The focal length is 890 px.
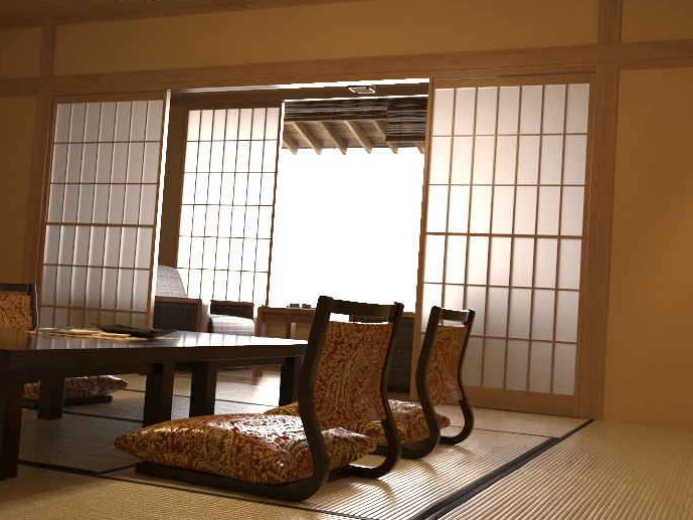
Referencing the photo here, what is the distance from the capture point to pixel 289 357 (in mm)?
3958

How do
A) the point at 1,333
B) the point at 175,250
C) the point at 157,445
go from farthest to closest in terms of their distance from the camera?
the point at 175,250
the point at 1,333
the point at 157,445

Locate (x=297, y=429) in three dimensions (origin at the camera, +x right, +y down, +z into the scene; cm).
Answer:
(-14, 50, 260)

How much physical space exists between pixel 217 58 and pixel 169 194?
7.72 ft

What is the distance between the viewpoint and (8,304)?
4460 mm

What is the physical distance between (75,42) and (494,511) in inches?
207

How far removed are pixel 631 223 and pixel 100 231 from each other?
668 cm

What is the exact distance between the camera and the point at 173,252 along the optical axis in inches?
317

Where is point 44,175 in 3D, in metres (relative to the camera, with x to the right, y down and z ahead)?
(-2.19, -0.61, 6.51)

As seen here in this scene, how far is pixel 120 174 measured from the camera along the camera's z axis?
33.0ft

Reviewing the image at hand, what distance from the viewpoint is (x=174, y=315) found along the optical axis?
639 cm

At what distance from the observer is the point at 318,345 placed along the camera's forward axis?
7.67 ft

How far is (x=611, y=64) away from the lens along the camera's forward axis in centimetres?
495

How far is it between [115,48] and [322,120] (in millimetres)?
1930

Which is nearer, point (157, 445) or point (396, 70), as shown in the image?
point (157, 445)

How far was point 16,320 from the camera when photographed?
4479mm

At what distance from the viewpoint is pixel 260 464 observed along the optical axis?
2.36 m

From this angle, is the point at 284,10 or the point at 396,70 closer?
the point at 396,70

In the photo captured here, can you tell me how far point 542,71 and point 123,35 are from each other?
301cm

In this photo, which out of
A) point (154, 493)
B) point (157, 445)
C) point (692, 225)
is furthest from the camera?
point (692, 225)

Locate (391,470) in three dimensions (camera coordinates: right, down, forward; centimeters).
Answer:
(14, 64, 271)

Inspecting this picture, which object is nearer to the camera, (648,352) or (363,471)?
(363,471)

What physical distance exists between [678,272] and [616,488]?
7.29ft
